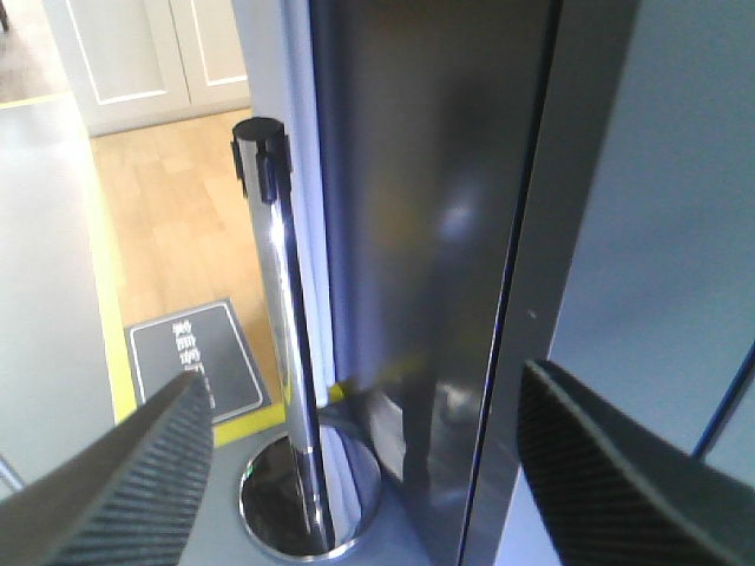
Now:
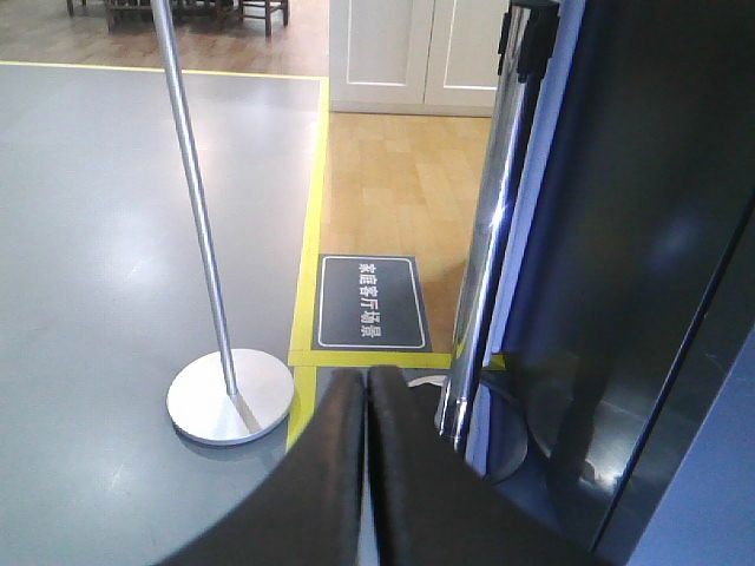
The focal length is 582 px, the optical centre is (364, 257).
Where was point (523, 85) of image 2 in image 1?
[272, 204]
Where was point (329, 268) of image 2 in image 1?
[140, 342]
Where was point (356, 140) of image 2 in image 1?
[130, 168]
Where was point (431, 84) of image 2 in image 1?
[193, 84]
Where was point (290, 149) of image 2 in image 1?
[56, 199]
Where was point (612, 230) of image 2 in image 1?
[396, 304]
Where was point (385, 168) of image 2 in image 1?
[170, 195]
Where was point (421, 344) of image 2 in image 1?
[259, 400]
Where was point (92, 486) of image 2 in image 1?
out of view
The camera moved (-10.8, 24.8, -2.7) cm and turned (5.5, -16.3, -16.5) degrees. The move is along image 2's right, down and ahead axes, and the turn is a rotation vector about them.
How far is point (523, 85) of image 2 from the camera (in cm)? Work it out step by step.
In image 1: (272, 204)
Lens distortion: small
With the camera's turn undone = (272, 204) rotated by (-5.5, 16.3, 16.5) degrees = (447, 260)
Parallax in y = 260 − 85 = 175 px
Pixels from centre = 260 − 257 = 3 px
Depth = (focal length × move down − pixels from centre × move ahead) ÷ parallax = (582 × 24.8 − 3 × (-2.7)) ÷ 175 = (14433.6 − (-8.1)) ÷ 175 = 14441.7 ÷ 175 = 82.5 cm
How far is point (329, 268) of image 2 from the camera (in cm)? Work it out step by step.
In image 1: (140, 342)
Lens distortion: small
With the camera's turn undone = (140, 342) rotated by (-5.5, 16.3, 16.5) degrees = (290, 351)
Parallax in y = 351 − 268 = 83 px
Pixels from centre = 351 − 257 = 94 px
Depth = (focal length × move down − pixels from centre × move ahead) ÷ parallax = (582 × 24.8 − 94 × (-2.7)) ÷ 83 = (14433.6 − (-253.8)) ÷ 83 = 14687.4 ÷ 83 = 177.0 cm
